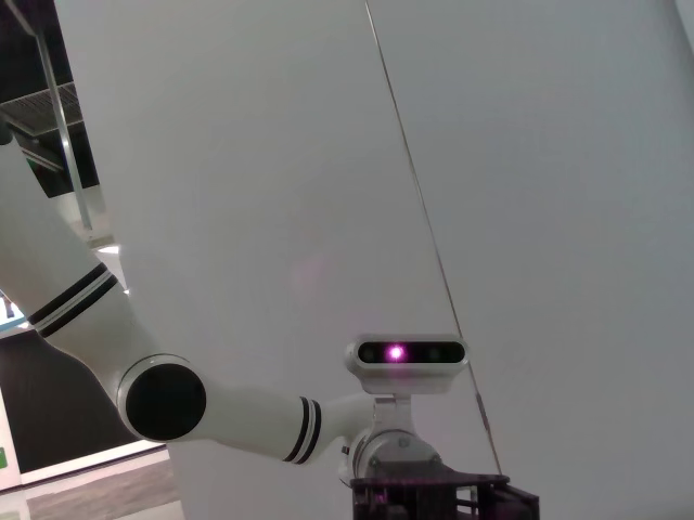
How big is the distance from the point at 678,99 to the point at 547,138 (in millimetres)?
163

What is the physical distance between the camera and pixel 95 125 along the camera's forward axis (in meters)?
0.828

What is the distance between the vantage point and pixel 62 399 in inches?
155.31

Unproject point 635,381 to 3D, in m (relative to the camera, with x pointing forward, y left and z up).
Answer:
(0.809, -0.344, -0.146)

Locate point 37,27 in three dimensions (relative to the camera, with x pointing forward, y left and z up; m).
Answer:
(3.674, 1.757, 1.307)

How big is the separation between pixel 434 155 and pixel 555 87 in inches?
6.63

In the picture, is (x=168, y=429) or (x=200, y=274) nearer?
(x=168, y=429)

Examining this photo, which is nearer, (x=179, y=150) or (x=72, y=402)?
(x=179, y=150)

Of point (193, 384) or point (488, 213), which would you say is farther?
point (488, 213)

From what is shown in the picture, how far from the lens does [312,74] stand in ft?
2.638

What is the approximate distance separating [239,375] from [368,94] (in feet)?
1.238

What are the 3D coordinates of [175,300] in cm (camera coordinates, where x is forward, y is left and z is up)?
(81.1, 22.1, -4.7)

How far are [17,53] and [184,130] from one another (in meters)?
3.469

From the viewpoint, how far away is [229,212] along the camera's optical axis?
81.0 cm

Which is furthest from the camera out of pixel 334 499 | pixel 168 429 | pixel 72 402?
pixel 72 402

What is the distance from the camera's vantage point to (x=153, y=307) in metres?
0.813

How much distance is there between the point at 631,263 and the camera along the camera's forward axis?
809 mm

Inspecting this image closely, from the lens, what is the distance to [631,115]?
2.643 feet

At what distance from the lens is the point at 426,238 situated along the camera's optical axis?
2.618ft

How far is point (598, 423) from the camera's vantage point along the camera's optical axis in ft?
2.658

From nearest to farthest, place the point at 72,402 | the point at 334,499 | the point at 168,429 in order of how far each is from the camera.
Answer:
the point at 168,429
the point at 334,499
the point at 72,402

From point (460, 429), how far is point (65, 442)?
372.9 cm

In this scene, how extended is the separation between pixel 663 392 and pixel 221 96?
2.131 feet
